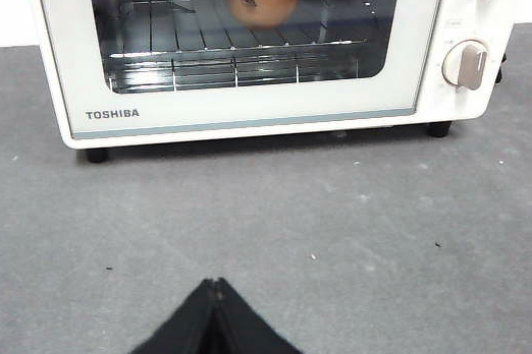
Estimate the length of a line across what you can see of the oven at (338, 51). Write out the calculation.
Real size ≈ 35.6 cm
Edges: (42, 51), (503, 51)
Apparent size = 503 - 42 = 461 px
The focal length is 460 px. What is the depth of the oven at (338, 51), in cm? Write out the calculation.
Depth = focal length × real size / apparent size = 460 × 35.6 / 461 = 35.5 cm
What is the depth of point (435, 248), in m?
0.307
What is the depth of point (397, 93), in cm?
38.8
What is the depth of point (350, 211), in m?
0.342
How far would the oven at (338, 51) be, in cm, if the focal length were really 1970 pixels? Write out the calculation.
Depth = focal length × real size / apparent size = 1970 × 35.6 / 461 = 152.1 cm
